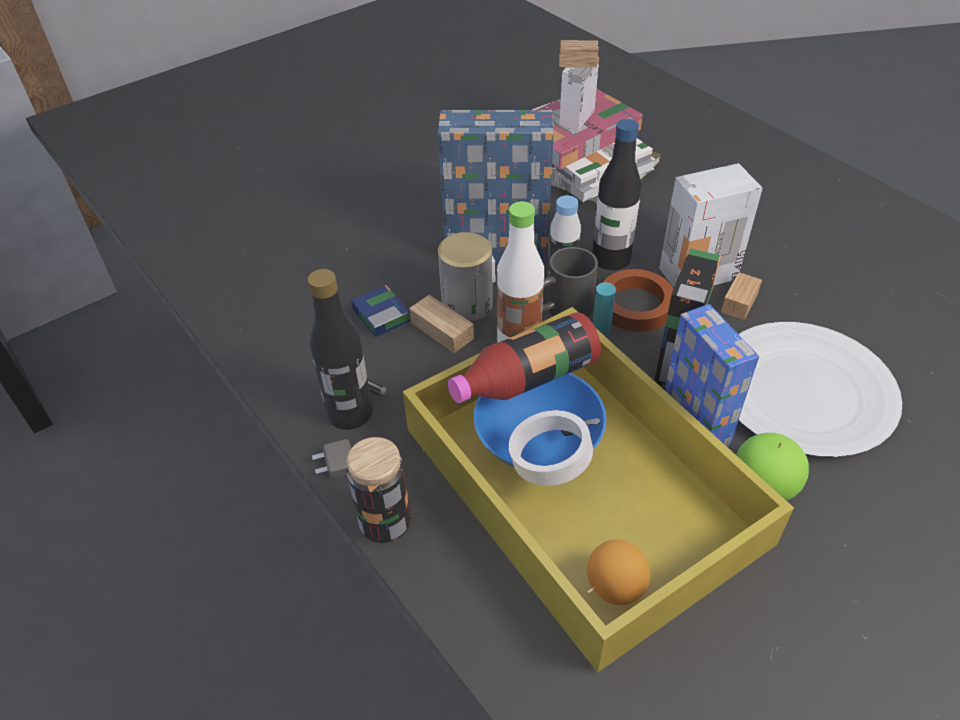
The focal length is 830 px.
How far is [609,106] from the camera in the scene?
1427 mm

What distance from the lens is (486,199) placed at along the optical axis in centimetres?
119.3

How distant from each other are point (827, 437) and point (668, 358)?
217mm

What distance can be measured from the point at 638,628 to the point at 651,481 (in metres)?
0.213

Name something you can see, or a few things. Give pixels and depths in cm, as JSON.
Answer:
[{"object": "block", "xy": [578, 53], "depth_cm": 130.6}]

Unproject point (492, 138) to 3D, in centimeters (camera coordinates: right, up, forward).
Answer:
(1.7, 29.9, 112.0)

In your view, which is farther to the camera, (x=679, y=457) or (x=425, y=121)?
(x=425, y=121)

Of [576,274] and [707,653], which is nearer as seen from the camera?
[707,653]

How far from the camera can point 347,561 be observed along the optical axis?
176.1cm

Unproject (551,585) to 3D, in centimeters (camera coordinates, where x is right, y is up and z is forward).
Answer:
(7.3, -23.0, 84.8)

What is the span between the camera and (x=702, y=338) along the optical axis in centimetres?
91.7

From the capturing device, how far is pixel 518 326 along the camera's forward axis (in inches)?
43.09

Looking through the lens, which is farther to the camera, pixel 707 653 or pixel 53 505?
pixel 53 505

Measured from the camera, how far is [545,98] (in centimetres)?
161.6

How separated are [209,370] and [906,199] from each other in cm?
163.2

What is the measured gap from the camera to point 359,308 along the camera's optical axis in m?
1.188

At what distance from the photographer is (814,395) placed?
1.081 m

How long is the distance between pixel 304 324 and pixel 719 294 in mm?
608
